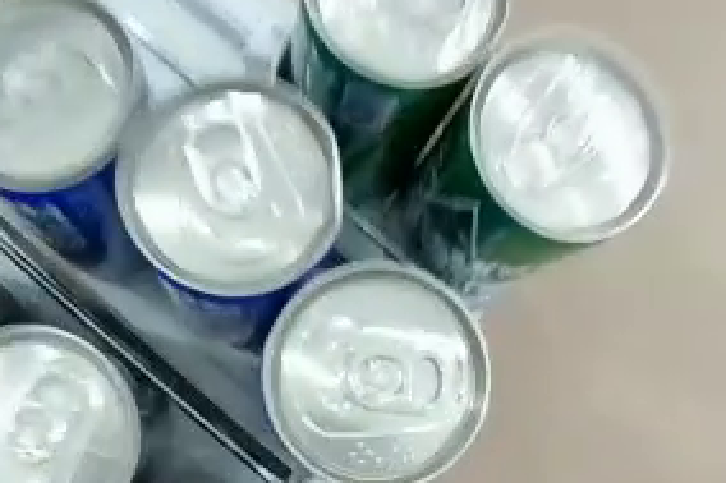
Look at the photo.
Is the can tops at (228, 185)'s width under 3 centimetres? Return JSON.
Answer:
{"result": false}
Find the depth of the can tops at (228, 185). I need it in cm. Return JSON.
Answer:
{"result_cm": 20.9}
